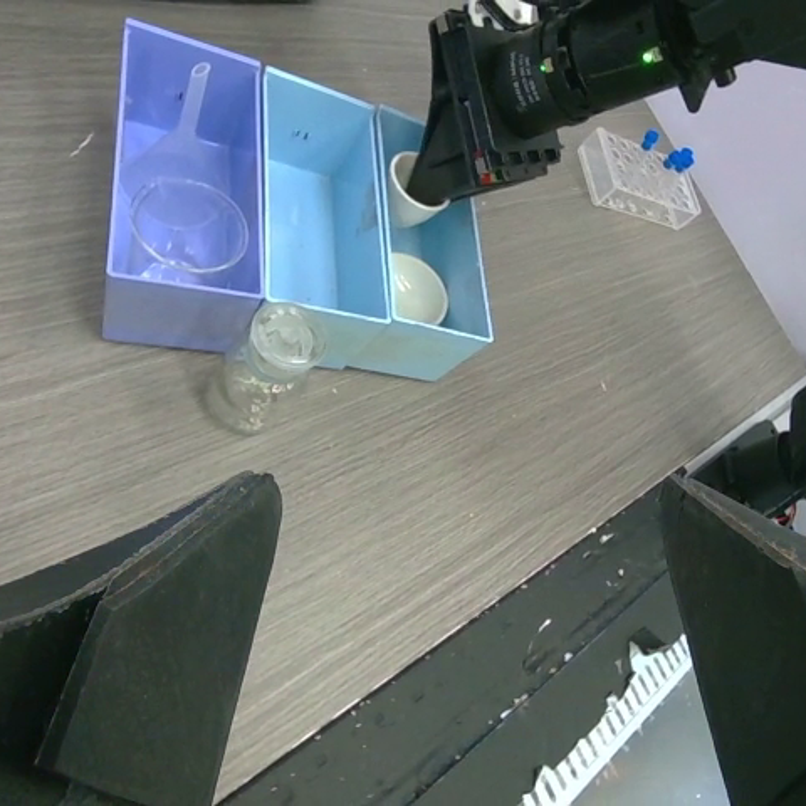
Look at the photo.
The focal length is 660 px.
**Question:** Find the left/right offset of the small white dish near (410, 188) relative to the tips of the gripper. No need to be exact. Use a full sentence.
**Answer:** Centering the tool tip on the small white dish near (410, 188) calls for a sideways translation of 4 cm left.

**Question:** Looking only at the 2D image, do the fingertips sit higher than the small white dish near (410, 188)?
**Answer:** No.

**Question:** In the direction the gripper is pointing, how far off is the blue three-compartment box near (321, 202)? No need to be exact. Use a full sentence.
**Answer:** Depth-wise, along the approach, the blue three-compartment box near (321, 202) lies in front of the fingers by 34 cm.

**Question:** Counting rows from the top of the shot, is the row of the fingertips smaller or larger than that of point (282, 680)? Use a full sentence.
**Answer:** The row number is smaller for the fingertips.

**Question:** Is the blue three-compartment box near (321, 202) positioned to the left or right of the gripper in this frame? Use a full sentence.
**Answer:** The lateral correction needed for the blue three-compartment box near (321, 202) is to the left.

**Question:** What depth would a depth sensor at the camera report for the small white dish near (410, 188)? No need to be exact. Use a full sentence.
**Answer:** The distance from the camera to the small white dish near (410, 188) is 45 cm.

